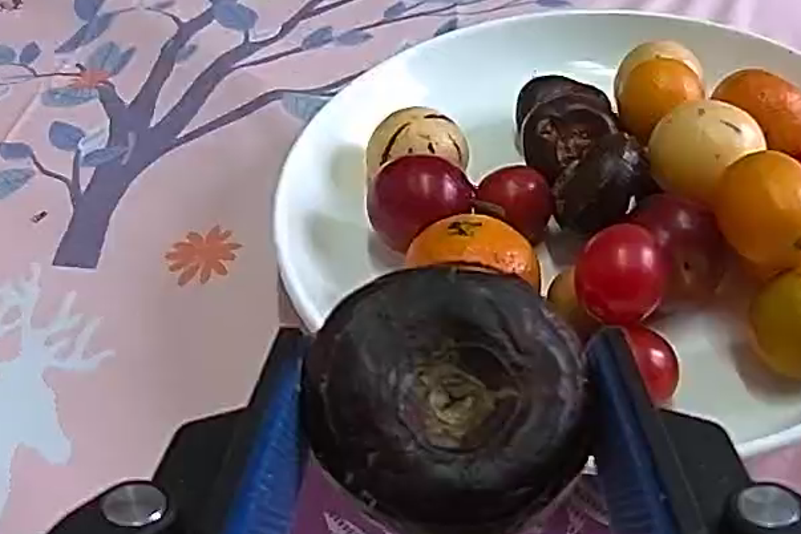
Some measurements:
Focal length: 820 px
The width across the dark fruit located at (441, 412) works out to 1.5 inches.
